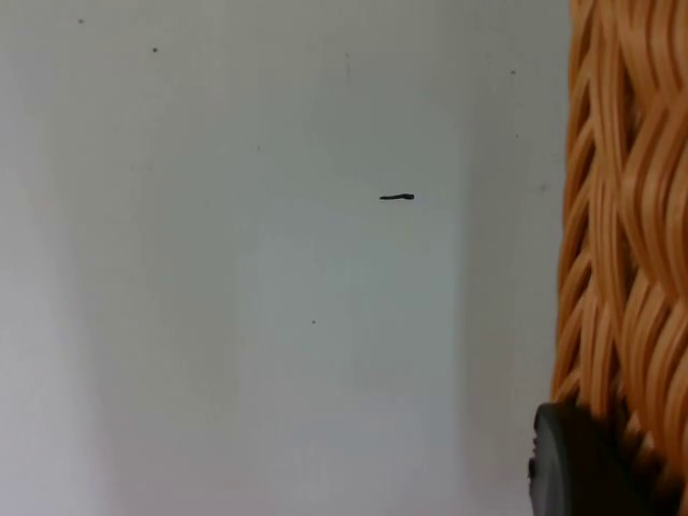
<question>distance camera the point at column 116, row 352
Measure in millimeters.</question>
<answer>About 222 mm</answer>
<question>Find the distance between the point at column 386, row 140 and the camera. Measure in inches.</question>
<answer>About 9.5 in</answer>
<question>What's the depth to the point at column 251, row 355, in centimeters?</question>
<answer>About 24.1 cm</answer>
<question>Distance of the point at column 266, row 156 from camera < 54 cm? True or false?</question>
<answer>True</answer>
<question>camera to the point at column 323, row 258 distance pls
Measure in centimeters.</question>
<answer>About 24.3 cm</answer>
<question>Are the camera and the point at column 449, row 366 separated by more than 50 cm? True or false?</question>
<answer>False</answer>
